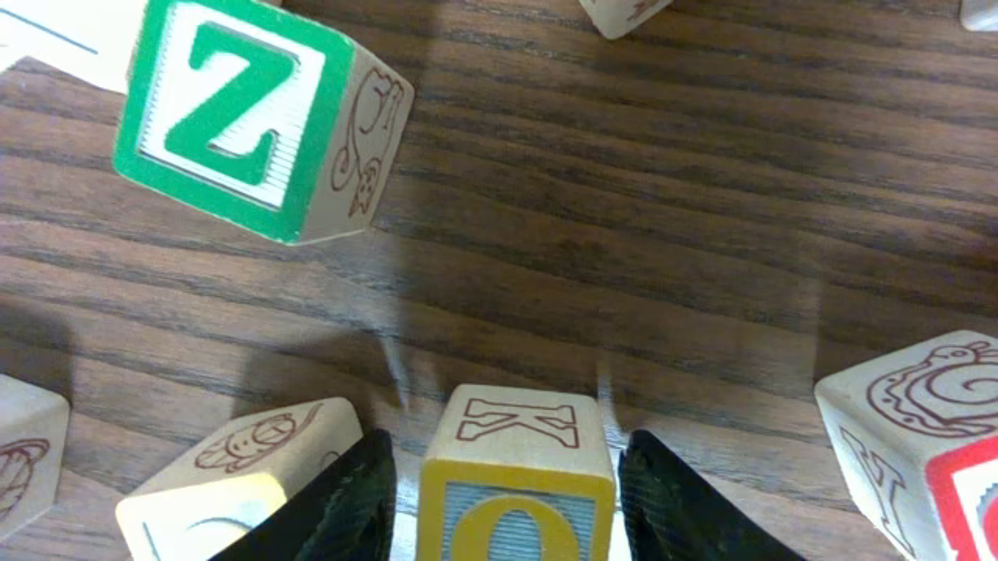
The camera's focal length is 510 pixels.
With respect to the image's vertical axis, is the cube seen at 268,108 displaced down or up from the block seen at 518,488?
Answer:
Up.
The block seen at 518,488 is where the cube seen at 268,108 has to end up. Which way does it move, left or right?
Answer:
Right.
